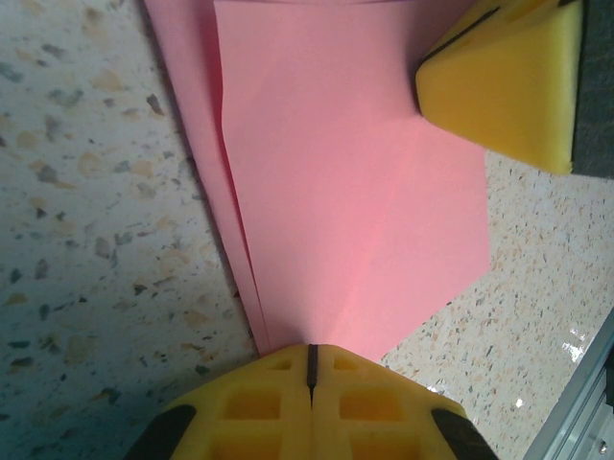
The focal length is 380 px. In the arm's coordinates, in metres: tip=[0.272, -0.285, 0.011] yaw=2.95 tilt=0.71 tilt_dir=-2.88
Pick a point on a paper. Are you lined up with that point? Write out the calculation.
Paper: pixel (348, 205)
Where the gripper would land if lowered straight down: (305, 361)
Error right in the image ≈ 0.013 m
Error up in the image ≈ 0.039 m
Image right, in the arm's axes = (cos(yaw), sin(yaw)) = (cos(2.95), sin(2.95)) = (-0.982, 0.190)
Image up, in the arm's axes = (-sin(yaw), cos(yaw)) = (-0.190, -0.982)
Move = error right × image right + error up × image up = 0.013 × (-0.982, 0.190) + 0.039 × (-0.190, -0.982) = (-0.020, -0.036) m
Target = tip + move = (0.272, -0.285) + (-0.020, -0.036) = (0.252, -0.321) m
Length of the move = √((-0.020)² + (-0.036)²) = 0.041 m
Lined up (within 0.02 m)? 0.041 ≥ 0.02, so no
